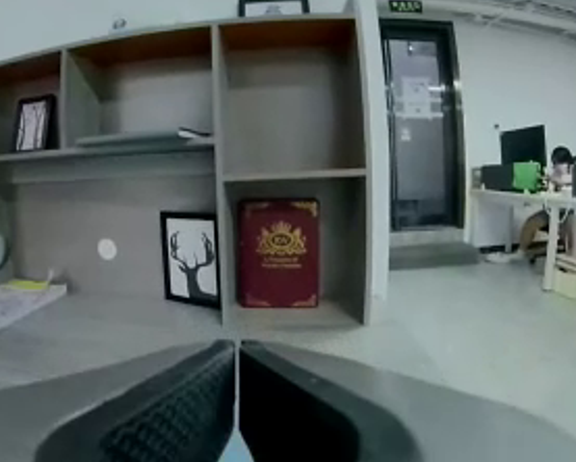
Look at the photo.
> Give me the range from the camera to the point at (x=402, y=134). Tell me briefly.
The z-distance from the camera to the point at (x=402, y=134) is 3.313 m.
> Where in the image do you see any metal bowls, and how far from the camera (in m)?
No metal bowls in view, so I can't say.
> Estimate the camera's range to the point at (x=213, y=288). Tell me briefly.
Along the camera's viewing axis, the point at (x=213, y=288) is 0.632 m out.
